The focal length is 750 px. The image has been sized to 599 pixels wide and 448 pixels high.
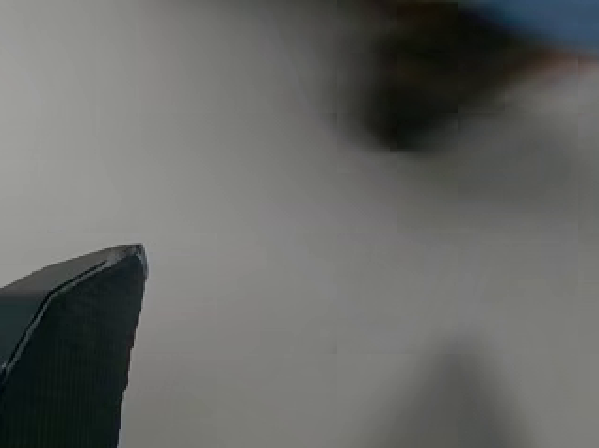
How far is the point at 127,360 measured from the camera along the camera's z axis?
9.6 cm

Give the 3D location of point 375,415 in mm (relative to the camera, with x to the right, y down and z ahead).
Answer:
(13, 32, 124)

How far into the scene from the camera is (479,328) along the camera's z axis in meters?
0.133

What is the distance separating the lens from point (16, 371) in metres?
0.067

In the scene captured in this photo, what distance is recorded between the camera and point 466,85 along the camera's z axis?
167 millimetres

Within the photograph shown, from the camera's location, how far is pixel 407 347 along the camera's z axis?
132 millimetres

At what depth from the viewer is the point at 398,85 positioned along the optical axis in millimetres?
156

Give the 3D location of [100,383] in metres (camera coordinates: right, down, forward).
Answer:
(-0.023, 0.018, 0.086)

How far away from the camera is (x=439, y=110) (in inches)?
6.56

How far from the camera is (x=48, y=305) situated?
7.5cm

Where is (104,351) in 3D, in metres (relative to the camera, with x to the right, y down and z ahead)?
(-0.023, 0.015, 0.088)

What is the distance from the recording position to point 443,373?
0.128 metres
